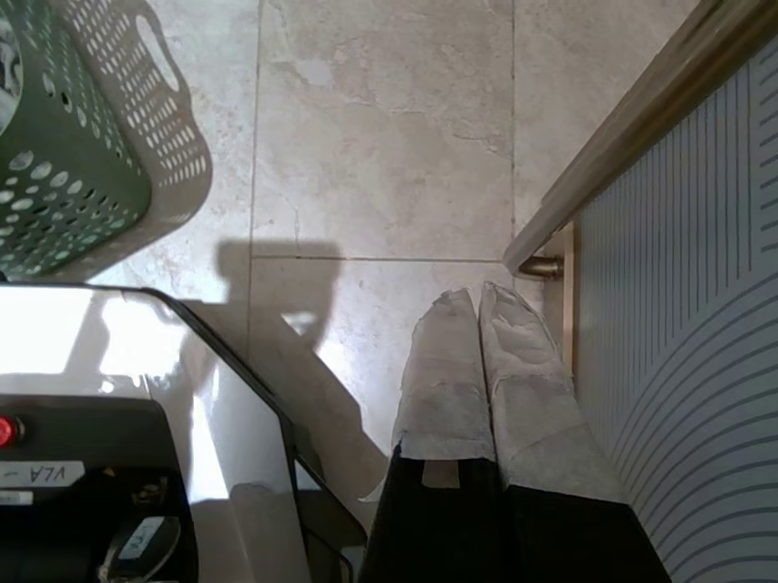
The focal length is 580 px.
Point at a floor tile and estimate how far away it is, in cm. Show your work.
Pixel: (383, 123)
Edges: (258, 127), (510, 130)
Size in the image = sqrt((510 - 258)^2 + (130 - 127)^2) = 252 px
True size: about 32.0 cm
Depth = focal length * true size / size in the image = 580 * 32.0 / 252 = 73.7 cm
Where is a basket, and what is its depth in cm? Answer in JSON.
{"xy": [49, 193], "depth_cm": 52.4}
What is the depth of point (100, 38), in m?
0.739
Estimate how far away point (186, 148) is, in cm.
73.1
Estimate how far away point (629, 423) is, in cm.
46.9
